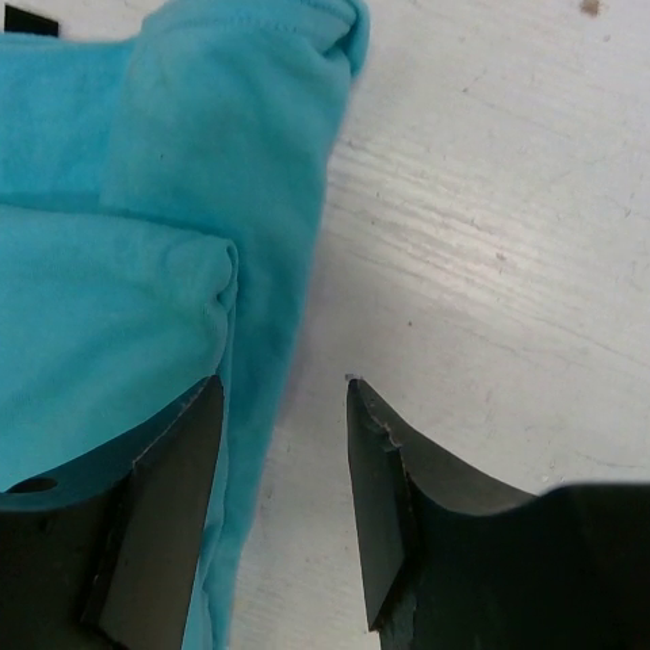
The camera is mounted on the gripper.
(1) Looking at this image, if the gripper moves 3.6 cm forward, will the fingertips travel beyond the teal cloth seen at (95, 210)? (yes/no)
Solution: no
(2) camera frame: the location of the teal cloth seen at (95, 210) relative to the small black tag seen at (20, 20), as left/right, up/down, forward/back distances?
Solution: right: 2.7 cm, then down: 6.5 cm, then back: 0.4 cm
